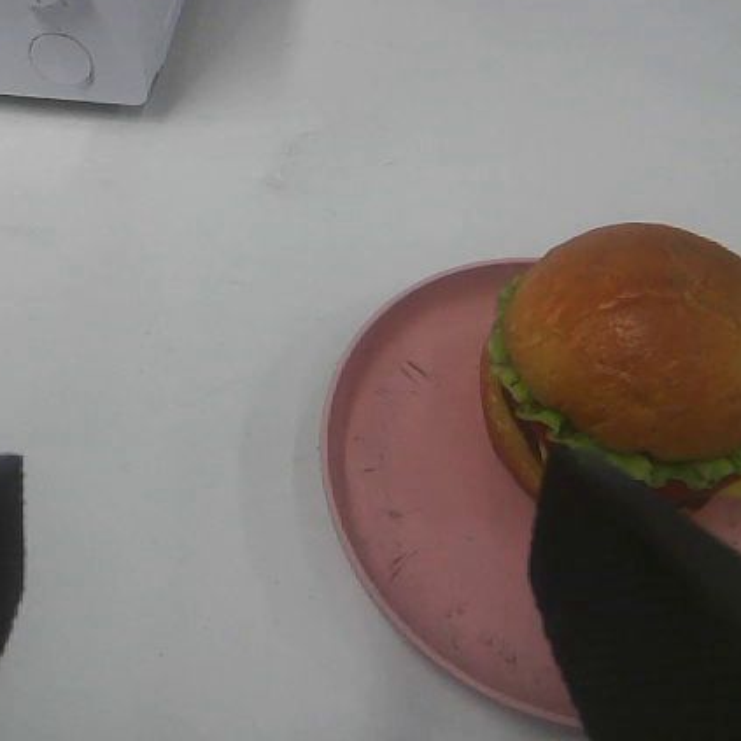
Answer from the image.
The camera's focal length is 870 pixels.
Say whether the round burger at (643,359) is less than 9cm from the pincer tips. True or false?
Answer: False.
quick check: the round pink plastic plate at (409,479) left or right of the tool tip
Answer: right
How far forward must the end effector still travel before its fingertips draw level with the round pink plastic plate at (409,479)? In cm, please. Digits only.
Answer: 22.1
